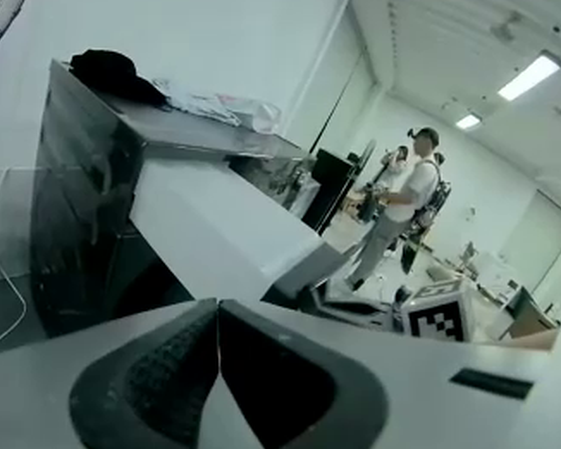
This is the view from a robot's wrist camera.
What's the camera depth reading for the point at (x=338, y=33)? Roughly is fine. ~2.4 m
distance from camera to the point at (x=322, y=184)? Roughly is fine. ~2.6 m
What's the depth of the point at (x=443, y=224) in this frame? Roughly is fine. ~4.6 m
